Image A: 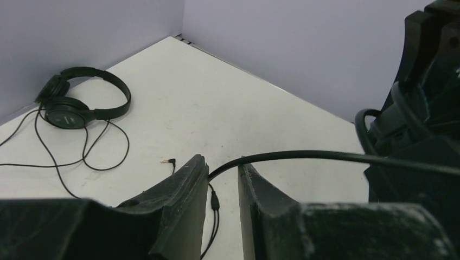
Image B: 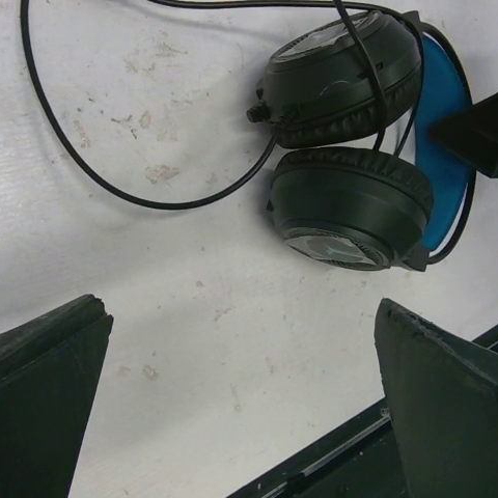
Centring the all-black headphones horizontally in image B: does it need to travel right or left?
left

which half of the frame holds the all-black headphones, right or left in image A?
left

